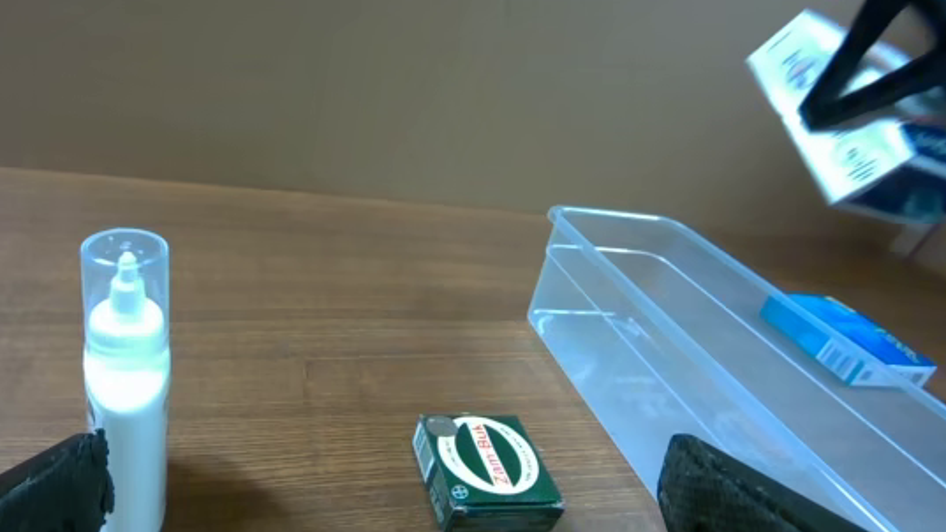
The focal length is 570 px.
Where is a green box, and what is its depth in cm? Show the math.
Pixel: (487, 480)
Edge pixels: (423, 477), (546, 471)
Size in the image = √((546 - 423)² + (477 - 471)²) = 123 px
Actual size ≈ 6.6 cm
Distance = focal length × actual size / size in the image = 570 × 6.6 / 123 = 30.6 cm
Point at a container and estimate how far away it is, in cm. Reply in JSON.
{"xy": [679, 365], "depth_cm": 32.4}
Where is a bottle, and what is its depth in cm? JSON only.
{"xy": [127, 358], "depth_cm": 19.9}
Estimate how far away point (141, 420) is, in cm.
20.9
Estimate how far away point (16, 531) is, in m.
0.072
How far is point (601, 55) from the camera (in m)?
0.613
